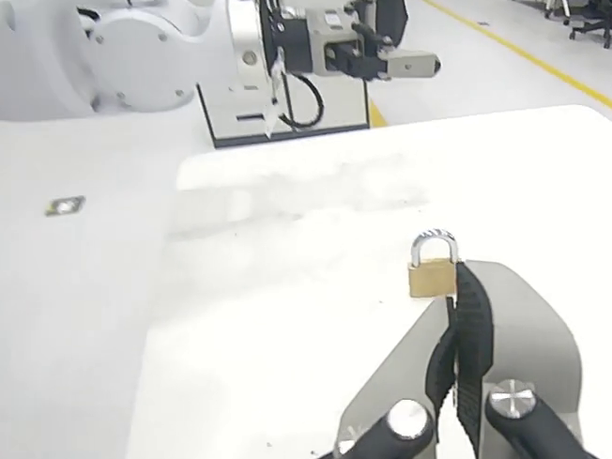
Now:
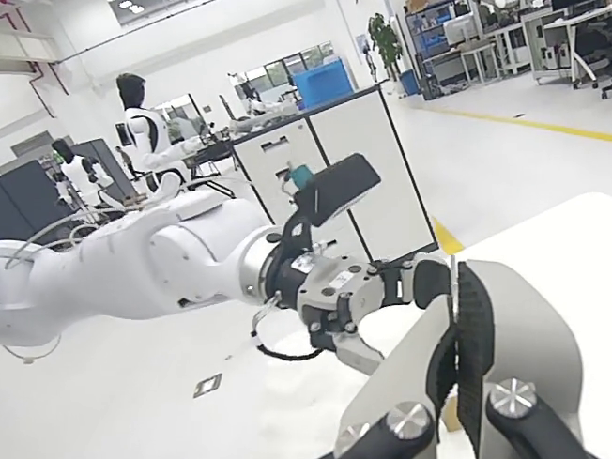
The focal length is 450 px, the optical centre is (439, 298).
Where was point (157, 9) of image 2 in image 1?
out of view
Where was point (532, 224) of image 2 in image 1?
[518, 117]
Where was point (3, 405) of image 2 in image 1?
out of view
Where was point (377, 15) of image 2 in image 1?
out of view
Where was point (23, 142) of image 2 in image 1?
out of view
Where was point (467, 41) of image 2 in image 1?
out of view
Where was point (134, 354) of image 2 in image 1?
out of view
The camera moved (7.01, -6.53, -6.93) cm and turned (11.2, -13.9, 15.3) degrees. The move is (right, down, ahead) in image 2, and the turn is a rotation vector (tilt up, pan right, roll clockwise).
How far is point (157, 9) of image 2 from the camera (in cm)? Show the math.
In image 1: out of view, so can't triangulate
Depth ≈ 605.6 cm
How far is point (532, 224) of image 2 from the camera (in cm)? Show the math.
In image 1: (518, 117)
Lens distortion: small
Corrected for the turn = (518, 117) rotated by (-11.2, 13.9, -15.3) degrees = (587, 176)
Disparity in x = 587 - 532 = 55 px
Pixels from centre = 587 - 439 = 148 px
Depth = (focal length * move right - pixels from centre * move ahead) / disparity = (450 * 7.01 - 148 * (-6.93)) / 55 = (3154.5 - (-1025.64)) / 55 = 4180.14 / 55 = 76.0 cm
